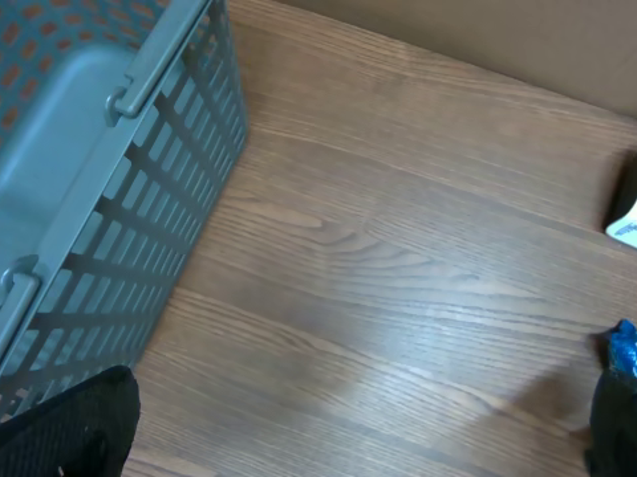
Q: Does the point at (632,410) lie farther from the camera than the grey slatted plastic basket at (80,174)? Return a boolean.
A: false
Q: I need to know which of the point at (157,289) and the point at (362,211) is farther from the camera. Tell me briefly.
A: The point at (362,211).
Q: How far into the scene is the point at (20,162), counting from the camera? Report lengths in inches. Answer in a sentence.
A: The point at (20,162) sits about 20 in away.
